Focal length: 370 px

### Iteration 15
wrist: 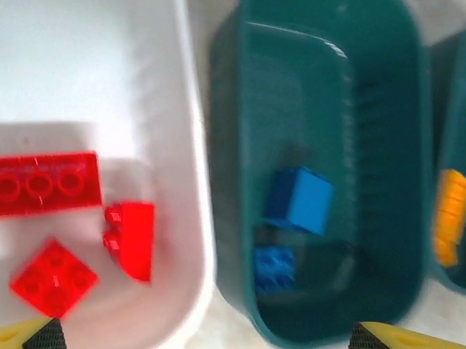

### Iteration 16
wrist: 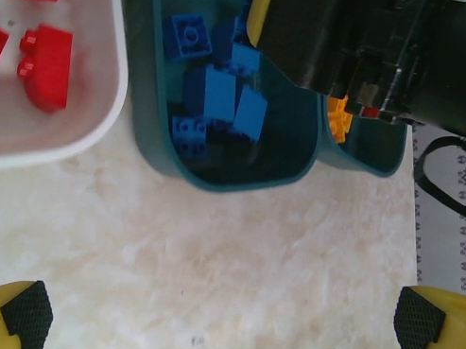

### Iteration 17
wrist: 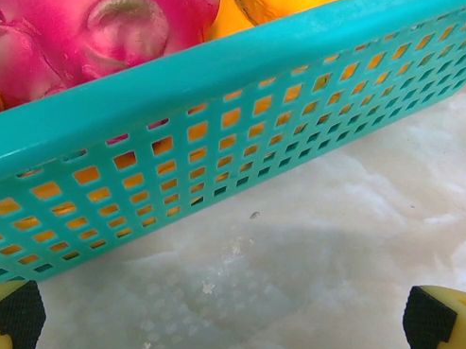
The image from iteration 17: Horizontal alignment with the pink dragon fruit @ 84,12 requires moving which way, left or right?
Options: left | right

left

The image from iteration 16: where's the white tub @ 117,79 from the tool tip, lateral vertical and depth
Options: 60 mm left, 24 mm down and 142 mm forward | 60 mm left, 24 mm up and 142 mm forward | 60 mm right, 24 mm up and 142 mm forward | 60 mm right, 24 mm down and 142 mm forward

60 mm left, 24 mm up and 142 mm forward

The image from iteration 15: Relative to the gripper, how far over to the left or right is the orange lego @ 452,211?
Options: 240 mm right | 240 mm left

240 mm right

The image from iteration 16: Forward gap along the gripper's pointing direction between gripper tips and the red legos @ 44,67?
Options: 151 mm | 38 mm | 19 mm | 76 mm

151 mm

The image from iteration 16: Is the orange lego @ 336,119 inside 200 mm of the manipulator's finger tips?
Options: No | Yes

No

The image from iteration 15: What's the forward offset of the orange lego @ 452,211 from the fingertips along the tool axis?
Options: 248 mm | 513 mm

248 mm

